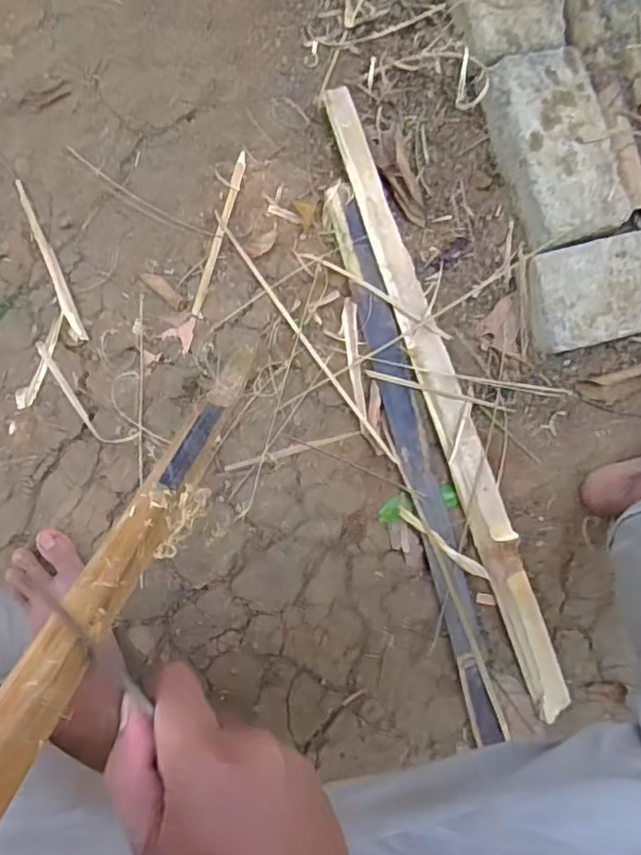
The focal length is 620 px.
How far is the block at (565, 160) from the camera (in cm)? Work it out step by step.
Edge pixels: (520, 53), (578, 241)
Physical size ≈ 21.7 cm
Apparent size = √((578 − 520)² + (241 − 53)²) = 197 px
Depth = focal length × physical size / apparent size = 620 × 21.7 / 197 = 68.3 cm
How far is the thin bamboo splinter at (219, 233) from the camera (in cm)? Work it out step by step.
Edge pixels: (245, 151), (195, 317)
Physical size ≈ 19.8 cm
Apparent size = √((245 − 195)² + (317 − 151)²) = 173 px
Depth = focal length × physical size / apparent size = 620 × 19.8 / 173 = 71.0 cm
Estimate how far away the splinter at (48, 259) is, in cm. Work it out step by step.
Edge pixels: (17, 178), (81, 342)
Physical size ≈ 19.8 cm
Apparent size = √((81 − 17)² + (342 − 178)²) = 176 px
Depth = focal length × physical size / apparent size = 620 × 19.8 / 176 = 69.8 cm
